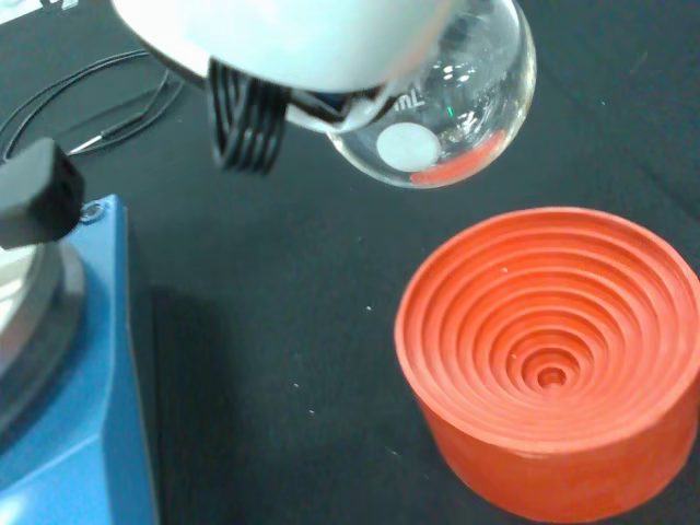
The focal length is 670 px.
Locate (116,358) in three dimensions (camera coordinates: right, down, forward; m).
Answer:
(-0.089, 0.036, 0.253)

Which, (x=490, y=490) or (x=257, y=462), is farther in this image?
(x=257, y=462)

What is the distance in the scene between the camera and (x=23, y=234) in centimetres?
23.0

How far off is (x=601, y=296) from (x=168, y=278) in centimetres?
22.7

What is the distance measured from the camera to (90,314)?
0.270 metres

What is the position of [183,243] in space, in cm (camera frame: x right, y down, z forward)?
(-9.6, -1.1, 38.0)

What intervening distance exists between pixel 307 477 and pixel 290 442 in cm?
1.8

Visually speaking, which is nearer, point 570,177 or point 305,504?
point 305,504

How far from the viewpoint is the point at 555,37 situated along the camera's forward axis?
415mm

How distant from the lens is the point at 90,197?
439 mm

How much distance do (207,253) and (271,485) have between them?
0.491 feet

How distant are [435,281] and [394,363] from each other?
0.059 metres

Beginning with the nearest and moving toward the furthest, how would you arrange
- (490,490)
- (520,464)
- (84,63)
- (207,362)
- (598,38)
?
(520,464)
(490,490)
(207,362)
(598,38)
(84,63)

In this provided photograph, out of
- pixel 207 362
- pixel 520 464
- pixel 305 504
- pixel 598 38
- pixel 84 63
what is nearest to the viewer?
pixel 520 464

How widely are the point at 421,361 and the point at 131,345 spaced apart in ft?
0.397

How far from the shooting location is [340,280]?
32.5 centimetres

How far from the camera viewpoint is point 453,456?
218 millimetres

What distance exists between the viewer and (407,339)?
22.1cm

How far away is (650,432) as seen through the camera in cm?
18.1

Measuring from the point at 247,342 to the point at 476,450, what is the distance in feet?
0.484

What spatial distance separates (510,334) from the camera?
243 mm

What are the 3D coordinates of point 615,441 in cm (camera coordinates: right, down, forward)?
(6.9, 4.7, 17.8)
